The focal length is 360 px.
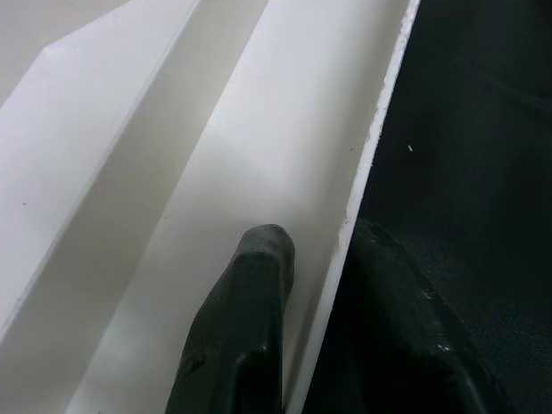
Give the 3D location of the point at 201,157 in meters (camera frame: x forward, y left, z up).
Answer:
(0.147, 0.029, 0.020)

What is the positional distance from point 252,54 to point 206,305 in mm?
134

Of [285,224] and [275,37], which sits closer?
[285,224]

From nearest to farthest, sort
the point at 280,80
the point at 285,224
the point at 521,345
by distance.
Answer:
the point at 521,345 → the point at 285,224 → the point at 280,80

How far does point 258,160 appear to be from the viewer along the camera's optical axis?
13.7 centimetres

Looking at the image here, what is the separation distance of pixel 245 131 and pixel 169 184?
3.6 centimetres

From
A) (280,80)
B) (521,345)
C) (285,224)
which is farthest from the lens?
(280,80)

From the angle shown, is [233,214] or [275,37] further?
[275,37]

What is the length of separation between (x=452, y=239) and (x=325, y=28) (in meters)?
0.110

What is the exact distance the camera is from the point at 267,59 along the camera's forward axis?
165 millimetres

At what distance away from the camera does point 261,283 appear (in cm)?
6.4

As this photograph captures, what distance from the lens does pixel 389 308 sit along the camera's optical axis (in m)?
0.062

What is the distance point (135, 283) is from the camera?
121mm

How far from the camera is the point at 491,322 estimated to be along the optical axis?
0.094 metres

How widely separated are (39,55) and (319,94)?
16.8 cm

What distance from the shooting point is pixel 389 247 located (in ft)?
0.238

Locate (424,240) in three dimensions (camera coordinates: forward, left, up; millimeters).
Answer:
(109, -45, -10)

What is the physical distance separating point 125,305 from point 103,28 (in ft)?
0.559

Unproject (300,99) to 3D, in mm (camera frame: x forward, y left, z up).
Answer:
(143, -9, 42)

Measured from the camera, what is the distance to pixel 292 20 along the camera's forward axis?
0.577ft

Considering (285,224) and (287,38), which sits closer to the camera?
(285,224)

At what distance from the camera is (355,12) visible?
0.522 ft
